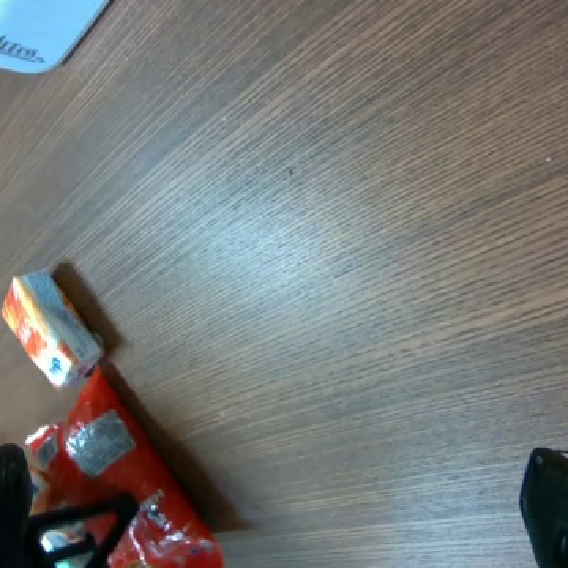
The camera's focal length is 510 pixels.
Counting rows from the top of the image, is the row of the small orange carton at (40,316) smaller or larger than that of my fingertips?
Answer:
Smaller.
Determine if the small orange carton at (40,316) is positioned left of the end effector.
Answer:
Yes.
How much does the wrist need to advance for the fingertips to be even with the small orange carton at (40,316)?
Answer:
0.223 meters.
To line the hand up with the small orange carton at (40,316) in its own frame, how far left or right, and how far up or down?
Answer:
Left by 0.156 meters, down by 0.088 meters.
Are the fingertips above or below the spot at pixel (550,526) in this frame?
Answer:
Above.
